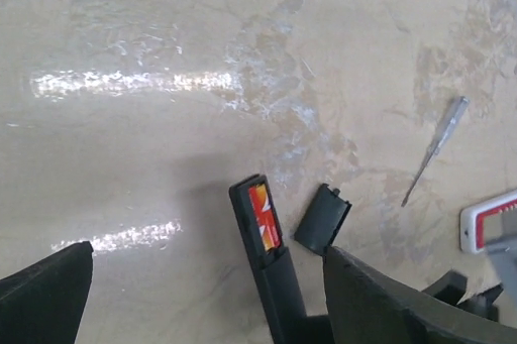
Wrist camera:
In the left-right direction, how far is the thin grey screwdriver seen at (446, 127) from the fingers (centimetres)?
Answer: 24.6 centimetres to the right.
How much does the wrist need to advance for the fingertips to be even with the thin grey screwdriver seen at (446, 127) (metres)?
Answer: 0.246 metres.
